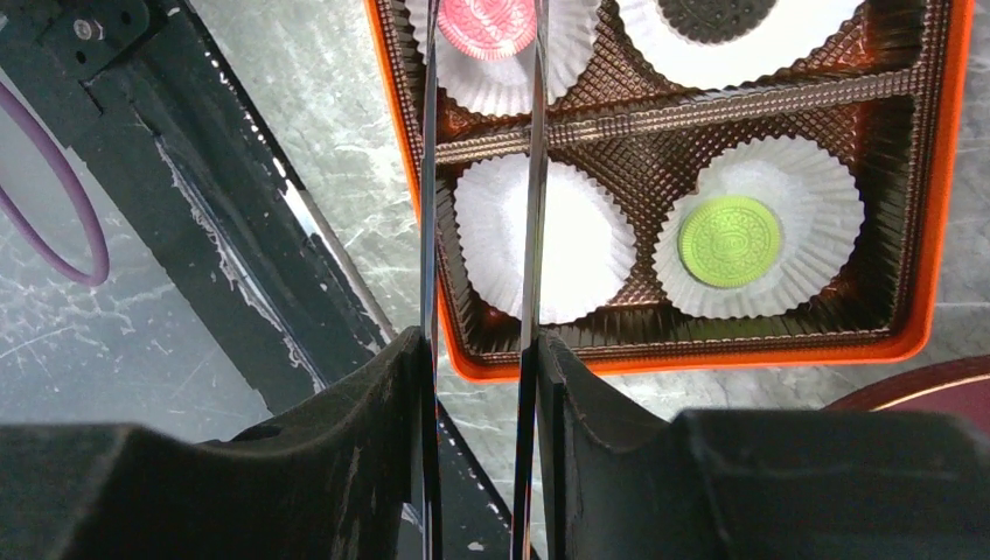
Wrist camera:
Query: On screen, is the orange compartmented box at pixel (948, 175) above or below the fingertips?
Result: above
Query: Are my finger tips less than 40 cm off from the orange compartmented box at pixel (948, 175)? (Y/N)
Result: Y
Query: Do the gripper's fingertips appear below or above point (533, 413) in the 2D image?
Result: above
